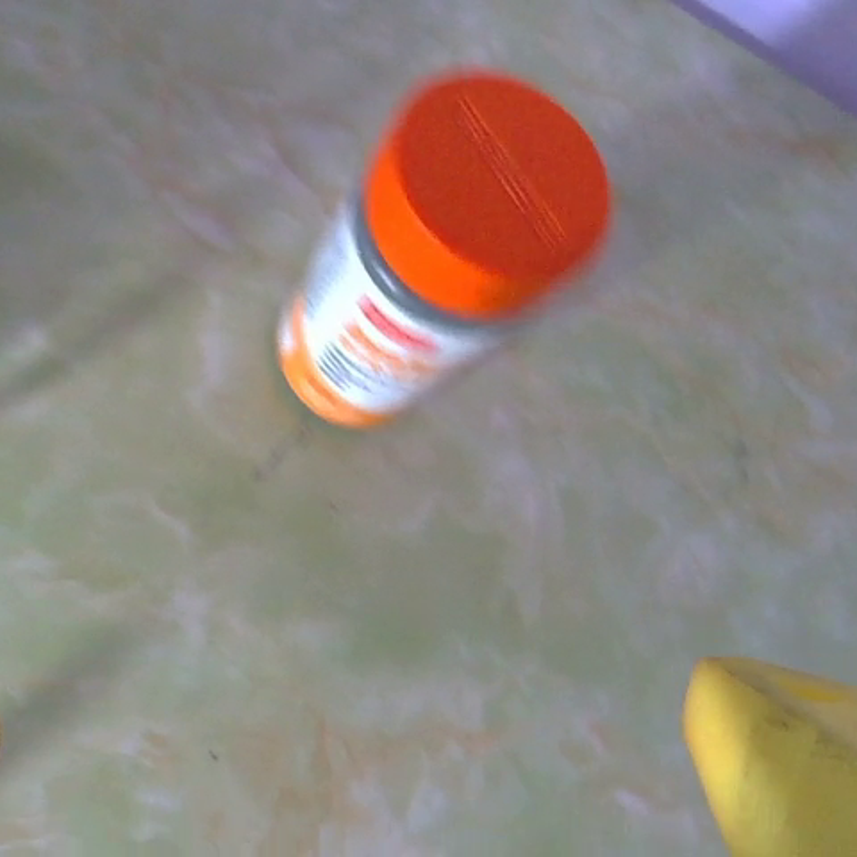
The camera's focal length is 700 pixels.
Operator: From the tips of the fingers, how far is it to the orange-capped bottle at <465, 250> (cm)? Just the number.
Robot: 8.9
